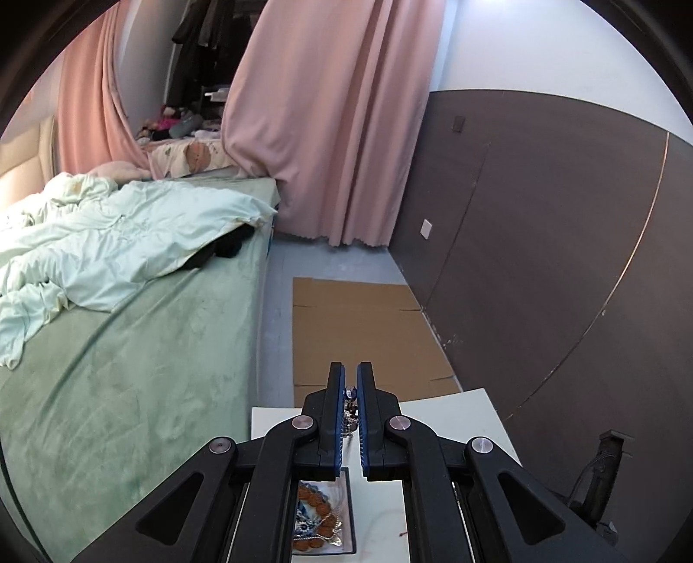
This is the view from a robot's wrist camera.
[INFO] the point at <453, 160> compared to the point at <260, 227>, nearer: point at <260, 227>
[INFO] camera depth of the point at <540, 368> (mm): 657
[INFO] measured depth of the point at <426, 224> (mm): 1387
[INFO] range to the point at <425, 173> (mm): 1381
[INFO] the point at <353, 97> depth (mm): 1145
